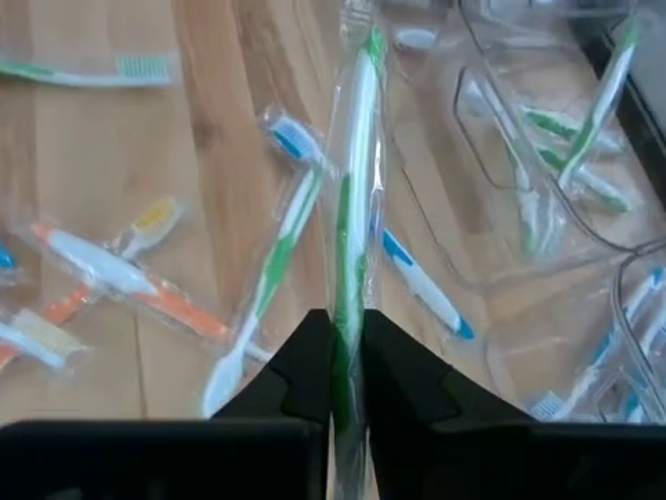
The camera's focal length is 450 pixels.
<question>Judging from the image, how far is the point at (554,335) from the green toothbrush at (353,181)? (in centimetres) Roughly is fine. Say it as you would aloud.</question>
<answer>Twenty-seven centimetres.</answer>
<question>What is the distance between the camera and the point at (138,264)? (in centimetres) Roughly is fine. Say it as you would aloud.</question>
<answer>Twenty-four centimetres.</answer>
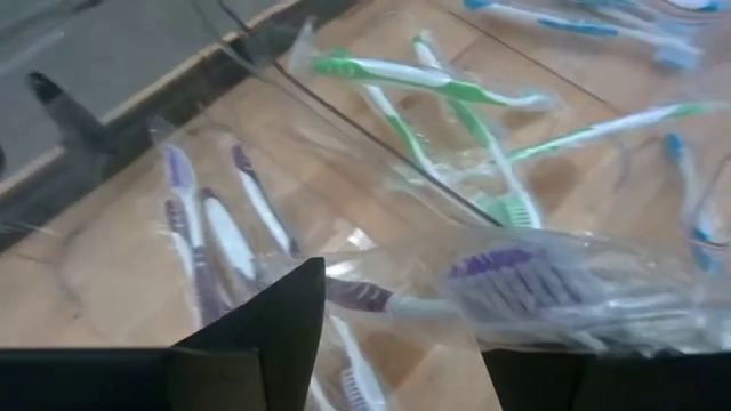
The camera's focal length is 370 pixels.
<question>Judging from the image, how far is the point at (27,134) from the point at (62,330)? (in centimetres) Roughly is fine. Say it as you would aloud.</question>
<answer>Twelve centimetres.</answer>
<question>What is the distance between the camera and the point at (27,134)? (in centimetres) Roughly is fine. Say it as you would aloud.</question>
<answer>Twenty-three centimetres.</answer>
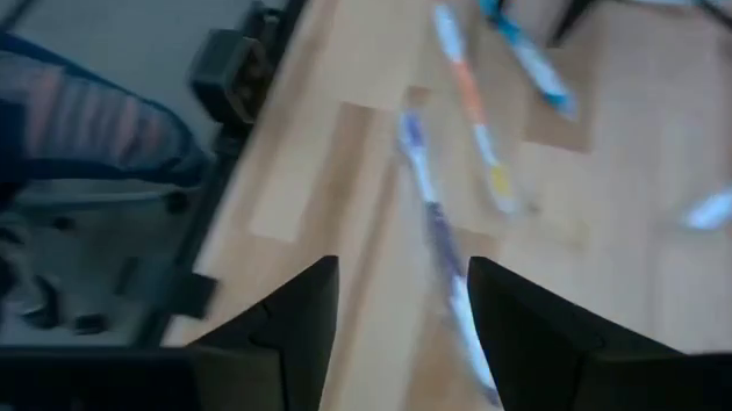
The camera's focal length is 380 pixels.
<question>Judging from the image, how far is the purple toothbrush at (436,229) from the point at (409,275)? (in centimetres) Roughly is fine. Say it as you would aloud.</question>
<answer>Three centimetres.</answer>
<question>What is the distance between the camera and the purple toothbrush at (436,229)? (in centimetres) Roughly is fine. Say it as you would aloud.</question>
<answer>Twenty-four centimetres.</answer>
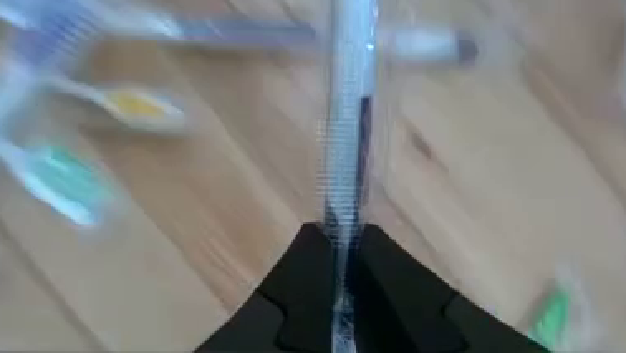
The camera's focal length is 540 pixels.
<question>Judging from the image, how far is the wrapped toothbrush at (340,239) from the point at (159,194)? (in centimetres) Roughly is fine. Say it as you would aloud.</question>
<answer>Thirteen centimetres.</answer>
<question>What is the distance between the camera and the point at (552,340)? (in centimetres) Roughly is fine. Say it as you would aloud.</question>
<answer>Twenty-three centimetres.</answer>
